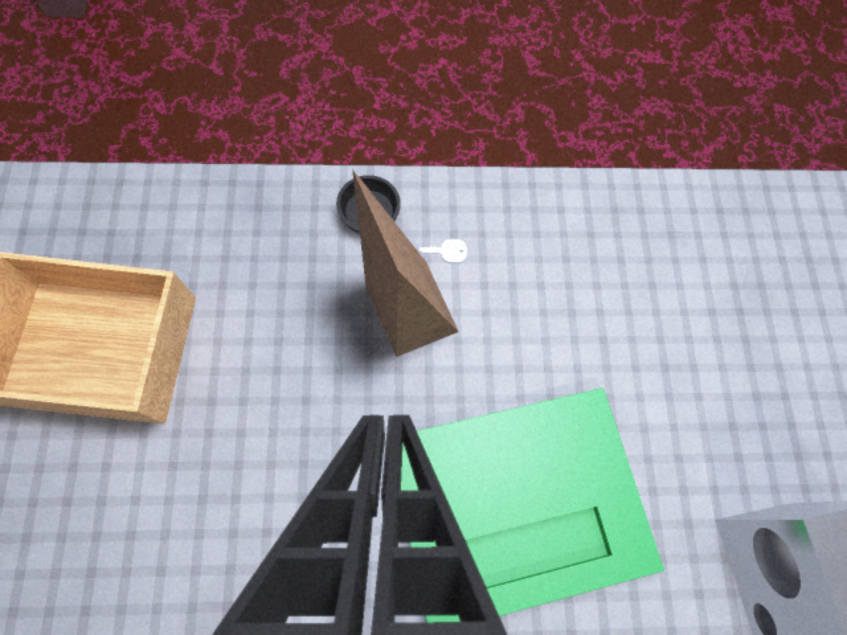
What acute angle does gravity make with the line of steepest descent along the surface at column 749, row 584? 0°
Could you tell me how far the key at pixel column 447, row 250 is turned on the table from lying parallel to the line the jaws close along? 3°
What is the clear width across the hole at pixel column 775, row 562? 0.048 metres
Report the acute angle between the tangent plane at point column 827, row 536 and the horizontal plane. 0°
